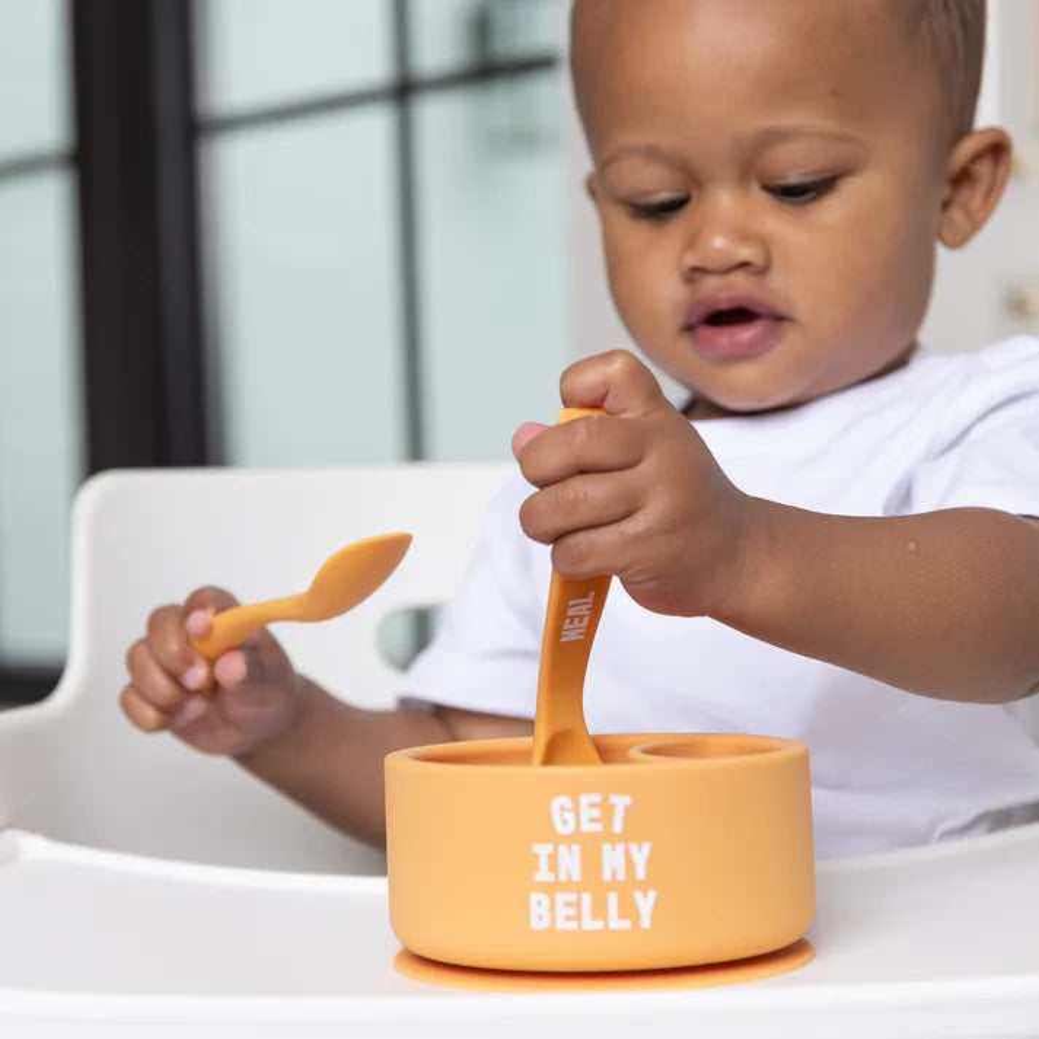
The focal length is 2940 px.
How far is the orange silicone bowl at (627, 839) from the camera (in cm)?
77.6
